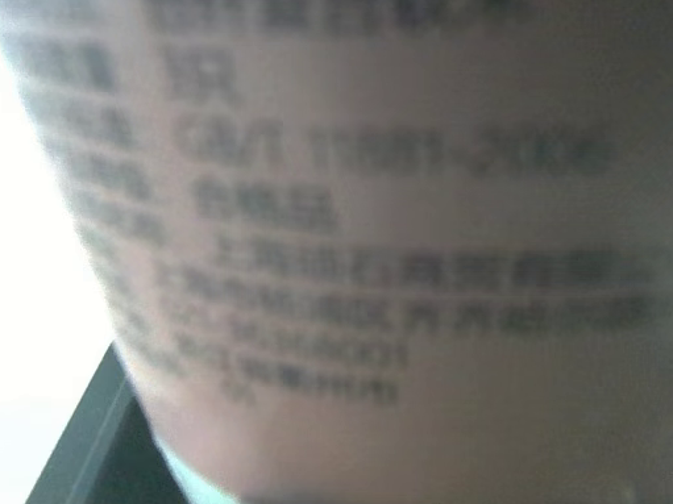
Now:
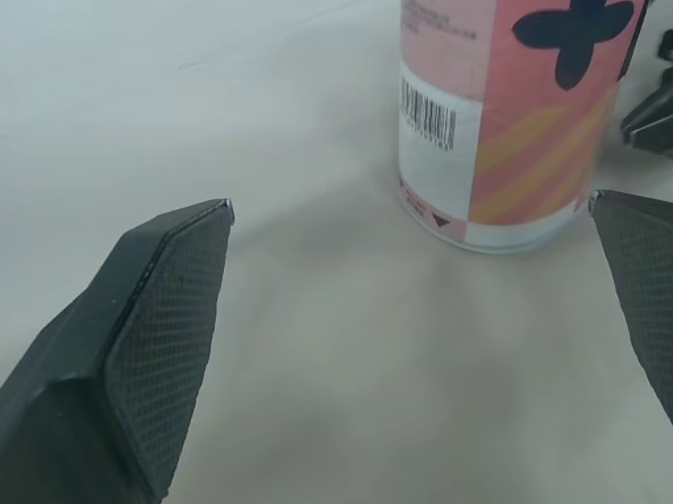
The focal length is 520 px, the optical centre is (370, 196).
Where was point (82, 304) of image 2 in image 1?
on the gripper
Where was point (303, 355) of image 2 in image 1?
out of view
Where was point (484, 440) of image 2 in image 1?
out of view
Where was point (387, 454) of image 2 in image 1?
out of view
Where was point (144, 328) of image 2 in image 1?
on the gripper
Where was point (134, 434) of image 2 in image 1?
on the gripper
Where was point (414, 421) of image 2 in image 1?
out of view
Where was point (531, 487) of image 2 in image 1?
out of view
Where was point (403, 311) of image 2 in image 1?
out of view
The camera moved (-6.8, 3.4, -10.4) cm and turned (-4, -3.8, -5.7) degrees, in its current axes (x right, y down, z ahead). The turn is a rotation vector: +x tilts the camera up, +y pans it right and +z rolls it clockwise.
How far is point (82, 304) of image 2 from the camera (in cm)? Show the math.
Same point in image 1: it moves with the camera, so can't triangulate
Depth: about 6.2 cm
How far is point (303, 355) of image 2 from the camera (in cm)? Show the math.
Same point in image 1: out of view, so can't triangulate
Depth: about 13.9 cm
